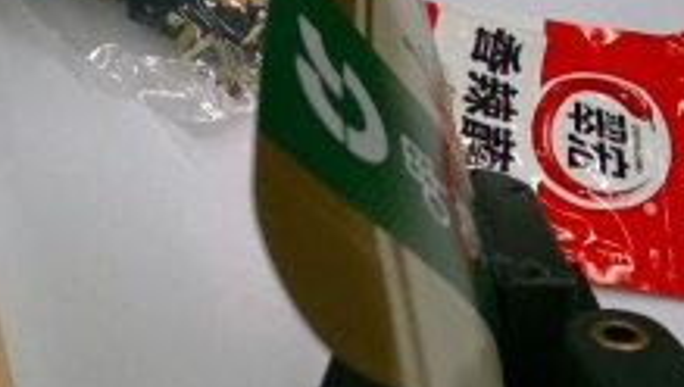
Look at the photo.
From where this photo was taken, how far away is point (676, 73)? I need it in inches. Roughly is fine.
13 in
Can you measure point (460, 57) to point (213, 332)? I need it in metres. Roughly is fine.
0.17 m
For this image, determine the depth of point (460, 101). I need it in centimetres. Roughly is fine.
31 cm
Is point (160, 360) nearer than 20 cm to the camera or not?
No
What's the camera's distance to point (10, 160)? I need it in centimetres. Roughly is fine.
31 cm
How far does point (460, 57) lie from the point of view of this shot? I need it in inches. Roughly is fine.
13 in
